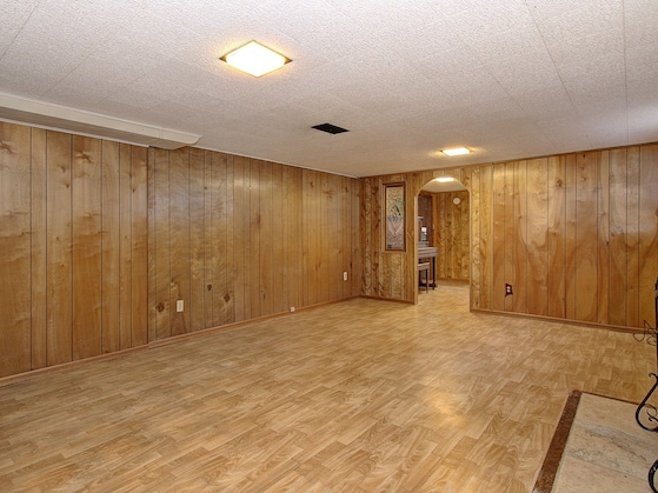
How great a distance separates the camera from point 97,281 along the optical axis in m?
3.68

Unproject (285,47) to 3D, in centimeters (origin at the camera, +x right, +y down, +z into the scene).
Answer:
(-25, -112, 211)

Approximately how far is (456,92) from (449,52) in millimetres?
687

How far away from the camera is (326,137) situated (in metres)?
4.13

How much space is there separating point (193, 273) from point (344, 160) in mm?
2666

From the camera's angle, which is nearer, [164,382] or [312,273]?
[164,382]

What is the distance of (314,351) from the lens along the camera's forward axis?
4048mm

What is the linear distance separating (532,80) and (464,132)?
1346mm

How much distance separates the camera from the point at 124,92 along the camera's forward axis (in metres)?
2.74

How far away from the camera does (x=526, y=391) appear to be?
3.06m

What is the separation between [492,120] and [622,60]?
124cm

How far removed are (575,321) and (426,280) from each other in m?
3.20

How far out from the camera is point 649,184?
4708 mm

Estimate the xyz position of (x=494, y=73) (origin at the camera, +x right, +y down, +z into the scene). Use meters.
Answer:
(1.09, -1.14, 2.53)

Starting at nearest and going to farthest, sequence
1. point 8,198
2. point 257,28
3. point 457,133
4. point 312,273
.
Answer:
1. point 257,28
2. point 8,198
3. point 457,133
4. point 312,273

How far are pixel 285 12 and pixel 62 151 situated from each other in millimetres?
2839

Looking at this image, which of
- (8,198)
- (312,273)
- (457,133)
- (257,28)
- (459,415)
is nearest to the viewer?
(257,28)

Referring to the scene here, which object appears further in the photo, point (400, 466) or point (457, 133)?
point (457, 133)

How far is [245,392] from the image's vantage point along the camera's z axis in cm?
297

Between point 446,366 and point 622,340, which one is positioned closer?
point 446,366

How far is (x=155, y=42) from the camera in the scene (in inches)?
79.7

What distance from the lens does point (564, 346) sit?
4277mm

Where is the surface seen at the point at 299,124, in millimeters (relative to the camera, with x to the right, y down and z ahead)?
(-289, -1180, 3626)
